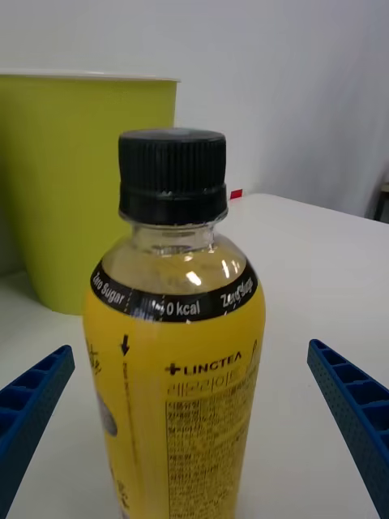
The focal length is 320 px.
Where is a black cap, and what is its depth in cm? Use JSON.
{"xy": [165, 175], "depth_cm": 7.8}
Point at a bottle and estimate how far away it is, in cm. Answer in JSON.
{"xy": [174, 330], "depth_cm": 8.4}
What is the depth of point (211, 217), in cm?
8.6
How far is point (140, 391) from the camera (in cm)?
9.1
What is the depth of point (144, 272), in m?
0.088
